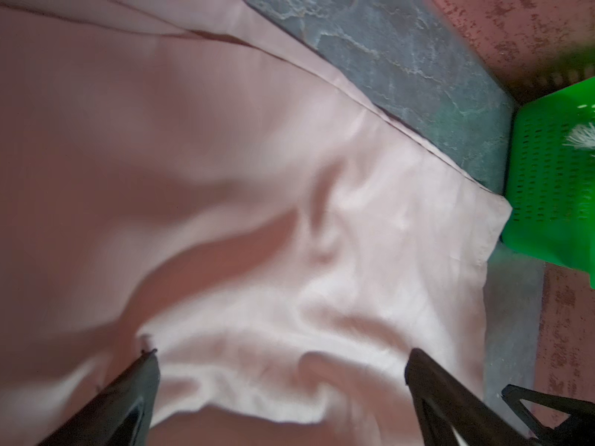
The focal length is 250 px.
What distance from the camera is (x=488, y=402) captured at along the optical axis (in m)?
0.41

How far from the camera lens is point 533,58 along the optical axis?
0.34m

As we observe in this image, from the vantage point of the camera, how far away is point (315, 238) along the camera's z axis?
151 mm

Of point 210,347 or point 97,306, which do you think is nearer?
point 97,306

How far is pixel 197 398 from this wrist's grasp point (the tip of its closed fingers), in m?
0.06

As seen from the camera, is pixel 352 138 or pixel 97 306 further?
pixel 352 138

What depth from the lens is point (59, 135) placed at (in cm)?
8.2

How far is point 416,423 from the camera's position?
176 mm

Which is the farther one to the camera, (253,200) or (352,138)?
(352,138)

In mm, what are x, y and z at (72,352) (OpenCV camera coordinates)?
(-83, 45, 88)

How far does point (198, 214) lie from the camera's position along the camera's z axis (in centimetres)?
11.3

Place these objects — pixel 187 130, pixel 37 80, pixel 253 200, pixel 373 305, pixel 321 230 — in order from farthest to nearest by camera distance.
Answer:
1. pixel 373 305
2. pixel 321 230
3. pixel 253 200
4. pixel 187 130
5. pixel 37 80

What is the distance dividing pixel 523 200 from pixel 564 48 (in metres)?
0.17

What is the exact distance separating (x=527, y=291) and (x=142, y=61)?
0.69 m

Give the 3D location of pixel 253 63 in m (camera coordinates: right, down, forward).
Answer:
(-0.023, -0.075, 0.124)

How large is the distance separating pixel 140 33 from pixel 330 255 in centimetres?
13.6

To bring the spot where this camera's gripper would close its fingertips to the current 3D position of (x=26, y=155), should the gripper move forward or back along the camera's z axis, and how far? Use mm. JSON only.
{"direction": "back", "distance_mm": 17}

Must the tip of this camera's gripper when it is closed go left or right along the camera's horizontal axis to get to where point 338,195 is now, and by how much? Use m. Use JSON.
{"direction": "right", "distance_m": 0.032}

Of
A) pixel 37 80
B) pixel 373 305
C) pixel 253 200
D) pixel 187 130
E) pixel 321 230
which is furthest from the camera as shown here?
pixel 373 305

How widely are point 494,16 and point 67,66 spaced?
1.265ft

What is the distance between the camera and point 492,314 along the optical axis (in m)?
0.39

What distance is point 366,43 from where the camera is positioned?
0.583 ft

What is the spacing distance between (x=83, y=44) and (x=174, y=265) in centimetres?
8.3

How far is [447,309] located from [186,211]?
27.9 cm

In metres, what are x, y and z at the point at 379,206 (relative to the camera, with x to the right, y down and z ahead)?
(0.060, -0.012, 0.192)

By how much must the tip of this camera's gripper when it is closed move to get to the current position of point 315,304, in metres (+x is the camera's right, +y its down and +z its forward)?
(0.017, -0.005, 0.056)

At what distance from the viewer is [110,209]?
9.2 cm
